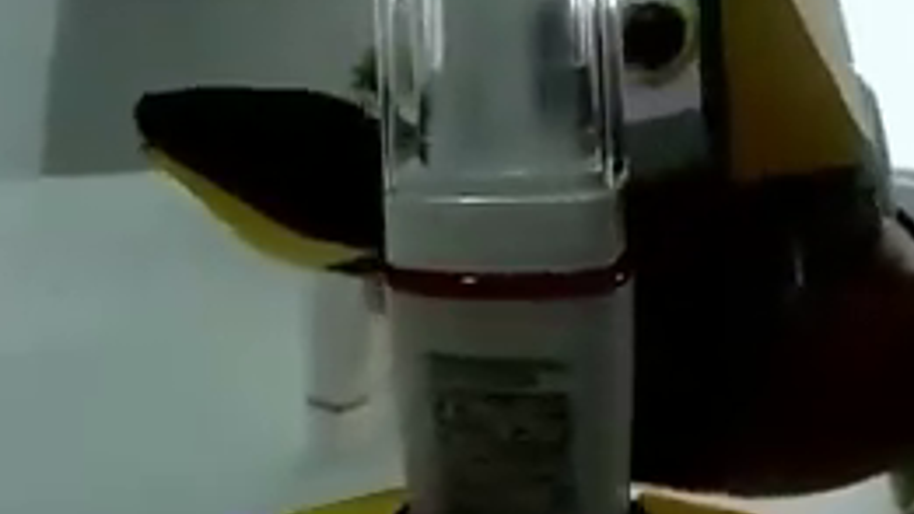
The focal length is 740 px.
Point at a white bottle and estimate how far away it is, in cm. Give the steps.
Pixel: (495, 29)
Edges: (391, 329), (629, 321)
Size in pixels = sqrt((629 - 391)^2 + (329 - 321)^2) = 238 px
Actual size ≈ 2.8 cm
Distance = focal length * actual size / size in pixels = 740 * 2.8 / 238 = 8.7 cm
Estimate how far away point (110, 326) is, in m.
0.485
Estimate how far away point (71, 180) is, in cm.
105.2
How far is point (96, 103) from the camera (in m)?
3.232
